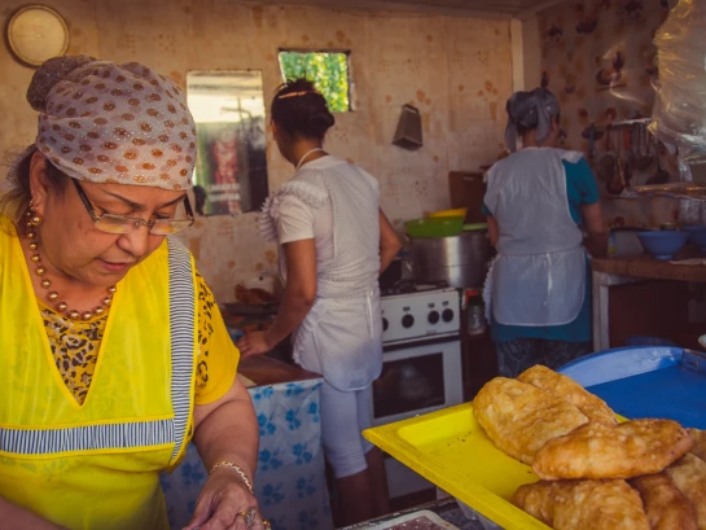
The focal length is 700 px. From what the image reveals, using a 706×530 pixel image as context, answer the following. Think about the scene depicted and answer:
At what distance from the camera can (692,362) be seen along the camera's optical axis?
1.71 meters

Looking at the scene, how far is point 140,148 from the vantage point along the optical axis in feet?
4.18

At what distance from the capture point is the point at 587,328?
372 cm

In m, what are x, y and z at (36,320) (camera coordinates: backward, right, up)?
(-1.38, -0.63, -0.11)

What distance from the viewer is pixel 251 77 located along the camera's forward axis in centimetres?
459

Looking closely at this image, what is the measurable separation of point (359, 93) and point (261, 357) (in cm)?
245

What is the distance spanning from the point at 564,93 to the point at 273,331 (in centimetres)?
329

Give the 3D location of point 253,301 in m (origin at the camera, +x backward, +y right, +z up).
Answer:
(-4.25, -0.61, -0.22)

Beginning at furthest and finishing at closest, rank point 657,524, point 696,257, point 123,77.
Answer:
point 696,257, point 123,77, point 657,524

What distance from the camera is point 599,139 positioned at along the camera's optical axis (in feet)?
16.2

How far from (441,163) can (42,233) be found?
4.22 m

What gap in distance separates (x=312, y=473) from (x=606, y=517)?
197cm

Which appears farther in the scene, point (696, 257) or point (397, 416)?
point (397, 416)

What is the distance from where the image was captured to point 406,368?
412 cm

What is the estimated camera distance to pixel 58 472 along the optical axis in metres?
1.39

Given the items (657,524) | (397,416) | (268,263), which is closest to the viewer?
(657,524)

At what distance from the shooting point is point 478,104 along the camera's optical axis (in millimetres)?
5442

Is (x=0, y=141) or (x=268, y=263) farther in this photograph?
(x=268, y=263)

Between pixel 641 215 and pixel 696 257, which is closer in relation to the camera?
pixel 696 257

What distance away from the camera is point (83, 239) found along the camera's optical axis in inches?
50.9

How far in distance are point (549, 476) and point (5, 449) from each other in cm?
103

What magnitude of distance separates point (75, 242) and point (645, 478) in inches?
40.6

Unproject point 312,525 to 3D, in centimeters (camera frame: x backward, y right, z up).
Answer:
(-270, -16, -100)
